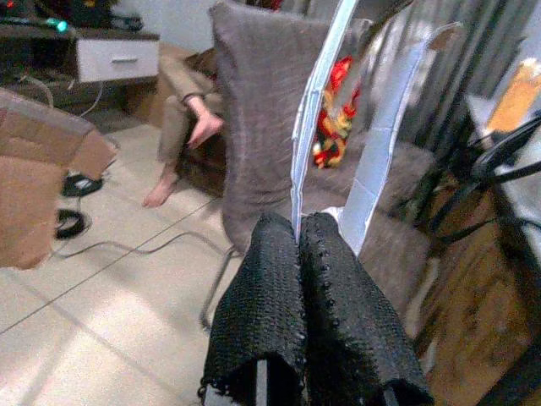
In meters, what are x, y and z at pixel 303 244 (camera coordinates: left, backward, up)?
(-0.007, -0.082, -0.010)

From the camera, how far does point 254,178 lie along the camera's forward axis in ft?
2.675

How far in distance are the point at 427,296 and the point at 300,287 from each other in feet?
3.977

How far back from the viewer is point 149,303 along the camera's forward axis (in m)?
1.031

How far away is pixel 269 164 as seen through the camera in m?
0.860

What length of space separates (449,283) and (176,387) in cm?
77.2

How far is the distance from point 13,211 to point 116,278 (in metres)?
0.895

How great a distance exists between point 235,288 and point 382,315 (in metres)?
0.027

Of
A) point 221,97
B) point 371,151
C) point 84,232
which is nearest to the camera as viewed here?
point 371,151

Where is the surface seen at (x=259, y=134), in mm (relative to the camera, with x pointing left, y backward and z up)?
(32, -802, 158)

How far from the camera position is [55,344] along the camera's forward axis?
883 mm

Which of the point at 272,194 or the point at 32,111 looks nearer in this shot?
the point at 32,111

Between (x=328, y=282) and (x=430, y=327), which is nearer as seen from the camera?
(x=328, y=282)

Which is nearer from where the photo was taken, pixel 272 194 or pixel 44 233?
pixel 44 233

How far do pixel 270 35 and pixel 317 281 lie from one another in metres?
0.808

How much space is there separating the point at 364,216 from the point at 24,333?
1091 mm

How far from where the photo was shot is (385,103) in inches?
4.97

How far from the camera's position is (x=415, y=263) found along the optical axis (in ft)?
2.654

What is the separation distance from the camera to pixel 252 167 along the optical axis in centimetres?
80.3

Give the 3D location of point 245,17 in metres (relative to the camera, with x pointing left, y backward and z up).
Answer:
(0.059, -0.707, 0.384)

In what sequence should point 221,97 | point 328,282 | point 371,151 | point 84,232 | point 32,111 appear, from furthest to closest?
point 84,232 > point 221,97 > point 32,111 > point 371,151 > point 328,282

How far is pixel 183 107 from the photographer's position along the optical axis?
1.369 metres

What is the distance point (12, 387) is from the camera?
2.598ft
